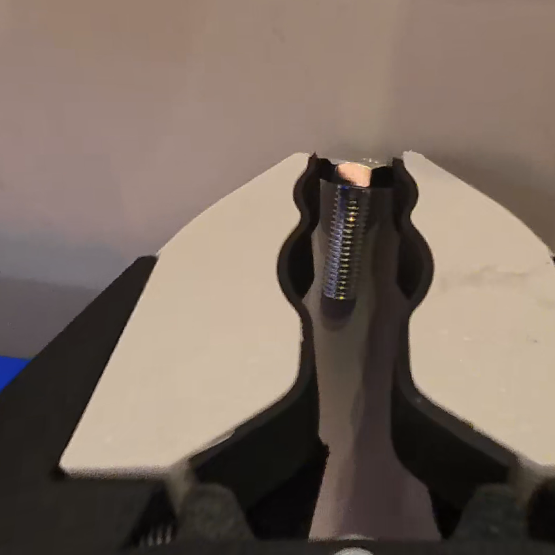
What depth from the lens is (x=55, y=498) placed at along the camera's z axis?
0.222 ft

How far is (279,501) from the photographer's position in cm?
16.3

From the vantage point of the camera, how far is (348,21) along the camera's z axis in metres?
0.139

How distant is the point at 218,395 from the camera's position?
0.246ft

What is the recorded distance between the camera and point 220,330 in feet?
0.272

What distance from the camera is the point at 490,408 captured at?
0.068 m

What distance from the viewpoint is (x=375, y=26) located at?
137mm
